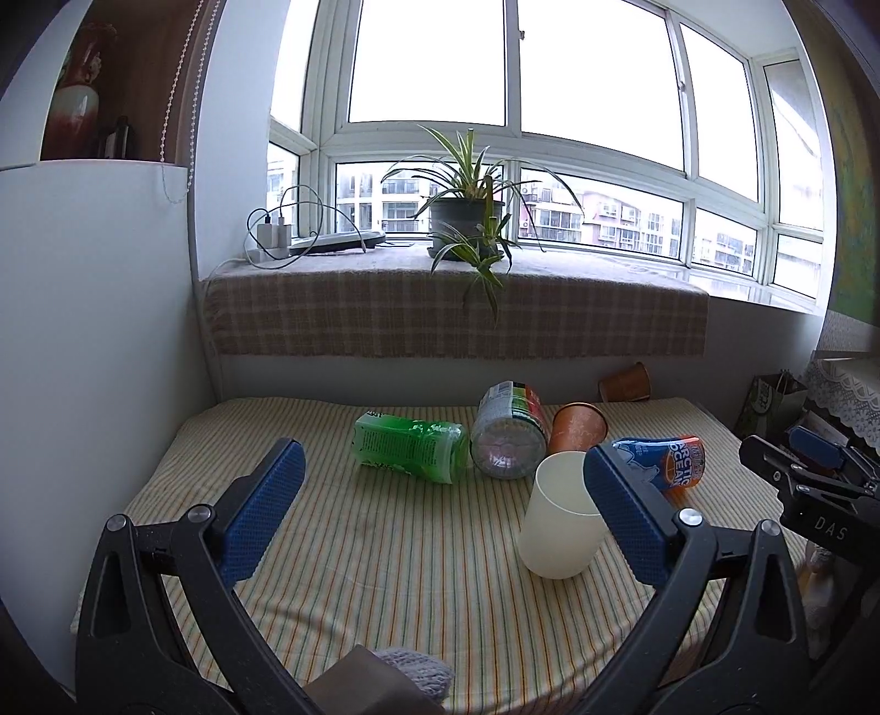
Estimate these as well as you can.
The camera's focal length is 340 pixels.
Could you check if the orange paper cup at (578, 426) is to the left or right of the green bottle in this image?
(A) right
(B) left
(A) right
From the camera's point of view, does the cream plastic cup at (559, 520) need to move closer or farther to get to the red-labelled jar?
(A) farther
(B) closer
(A) farther
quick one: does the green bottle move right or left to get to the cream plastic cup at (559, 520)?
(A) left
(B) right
(B) right
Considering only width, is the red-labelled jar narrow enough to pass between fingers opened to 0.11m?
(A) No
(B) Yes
(B) Yes
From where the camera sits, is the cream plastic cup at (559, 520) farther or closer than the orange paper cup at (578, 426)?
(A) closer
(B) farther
(A) closer
